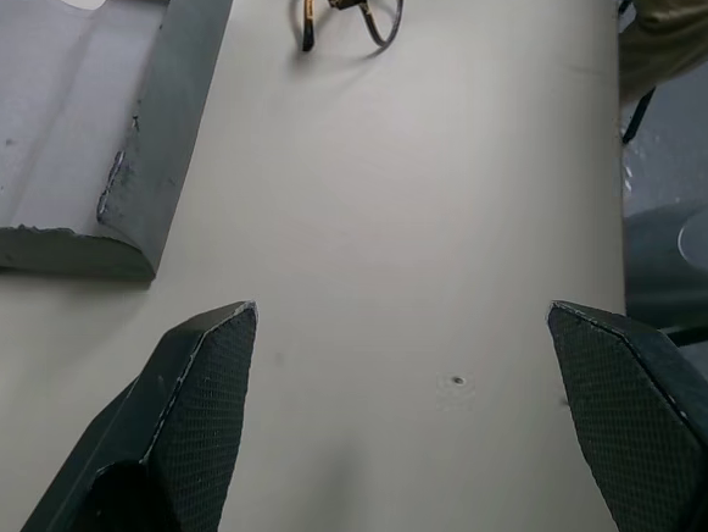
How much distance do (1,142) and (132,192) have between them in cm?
8.6

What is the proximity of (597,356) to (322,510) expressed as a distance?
0.301 ft

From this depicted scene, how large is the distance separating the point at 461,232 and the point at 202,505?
0.457ft

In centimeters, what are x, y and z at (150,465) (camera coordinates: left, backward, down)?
(2.4, -5.7, 2.4)

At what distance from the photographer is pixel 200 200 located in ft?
0.625

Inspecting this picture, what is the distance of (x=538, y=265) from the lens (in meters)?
0.177

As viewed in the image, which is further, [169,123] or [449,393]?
[169,123]

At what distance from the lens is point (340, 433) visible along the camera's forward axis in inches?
5.77

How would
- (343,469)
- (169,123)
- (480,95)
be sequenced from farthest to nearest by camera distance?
(480,95) > (169,123) > (343,469)

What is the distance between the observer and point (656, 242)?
34.8 centimetres

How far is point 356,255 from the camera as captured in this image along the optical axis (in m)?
0.178

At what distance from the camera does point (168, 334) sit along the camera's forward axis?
77 mm

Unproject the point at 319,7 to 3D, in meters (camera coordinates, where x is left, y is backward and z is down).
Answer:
(0.017, -0.244, -0.130)

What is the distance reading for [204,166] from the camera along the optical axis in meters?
0.198

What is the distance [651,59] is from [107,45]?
99.1 centimetres

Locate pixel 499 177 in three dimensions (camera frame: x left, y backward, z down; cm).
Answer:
(-5.9, -19.7, -3.6)

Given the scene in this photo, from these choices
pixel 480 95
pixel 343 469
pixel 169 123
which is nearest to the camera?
pixel 343 469

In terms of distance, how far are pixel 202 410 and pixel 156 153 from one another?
13.0 cm

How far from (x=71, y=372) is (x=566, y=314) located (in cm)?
15.1

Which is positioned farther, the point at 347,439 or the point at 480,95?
the point at 480,95

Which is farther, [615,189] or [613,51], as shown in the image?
[613,51]

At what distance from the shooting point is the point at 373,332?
0.535ft

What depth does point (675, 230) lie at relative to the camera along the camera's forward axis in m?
0.339
